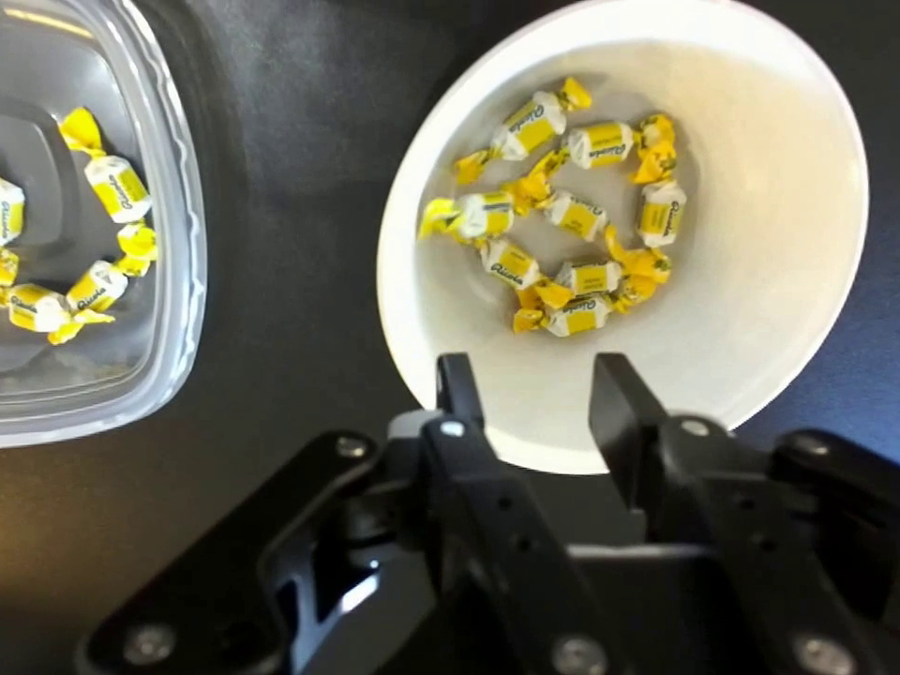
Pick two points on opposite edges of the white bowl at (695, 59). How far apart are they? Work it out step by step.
Real size: about 15.7 cm
Edges: (380, 236), (863, 236)
Size in the image = 863 - 380 = 483 px
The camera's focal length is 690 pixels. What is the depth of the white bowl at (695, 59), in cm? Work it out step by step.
Depth = focal length * real size / size in the image = 690 * 15.7 / 483 = 22.4 cm
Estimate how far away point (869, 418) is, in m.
0.36
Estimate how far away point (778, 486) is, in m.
0.11
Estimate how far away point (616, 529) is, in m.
0.38
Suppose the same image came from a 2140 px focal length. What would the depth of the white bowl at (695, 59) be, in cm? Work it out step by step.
Depth = focal length * real size / size in the image = 2140 * 15.7 / 483 = 69.6 cm
